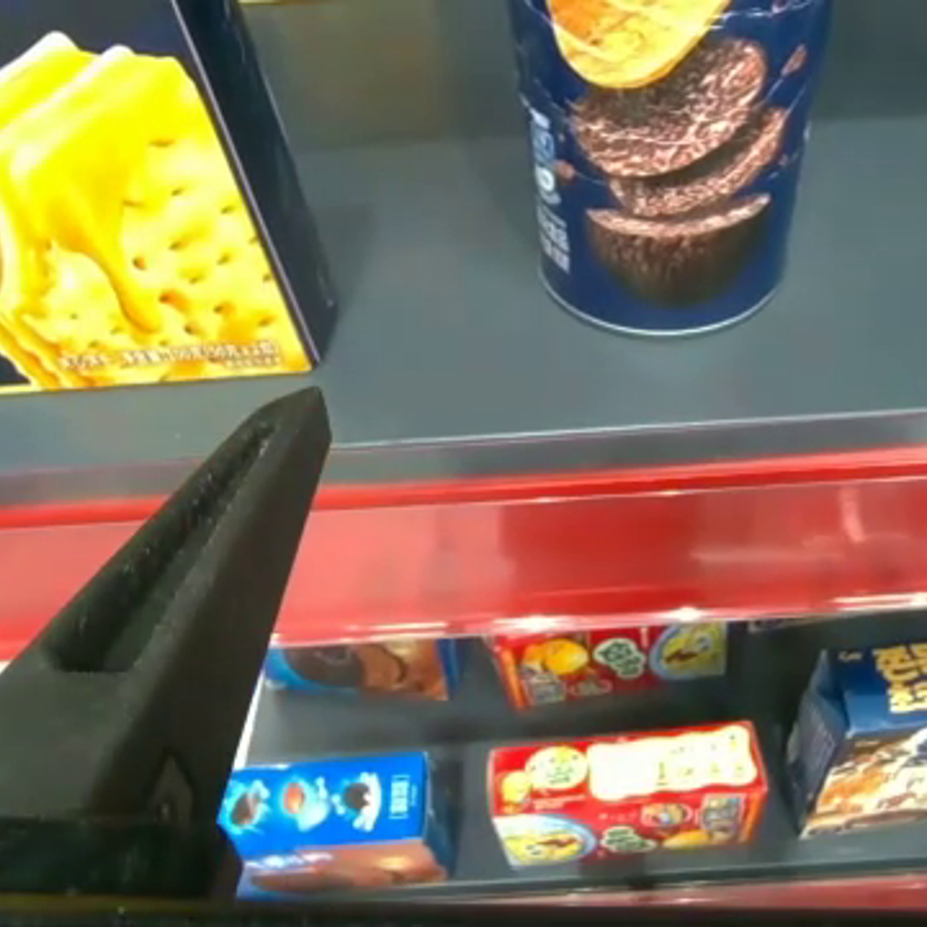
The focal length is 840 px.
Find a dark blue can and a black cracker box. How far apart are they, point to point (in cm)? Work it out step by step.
Dark blue can: at (663, 155), depth ≈ 17.0 cm
Black cracker box: at (21, 209), depth ≈ 17.0 cm
Offset in the image plane ≈ 13.1 cm
Depth offset = 17.0 - 17.0 = 0.0 cm
Distance = √(offset in the image plane² + depth offset²) = √(13.1² + 0.0²) = 13.1 cm
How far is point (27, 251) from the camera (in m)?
0.177
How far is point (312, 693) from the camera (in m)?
0.548
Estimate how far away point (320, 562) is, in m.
0.193
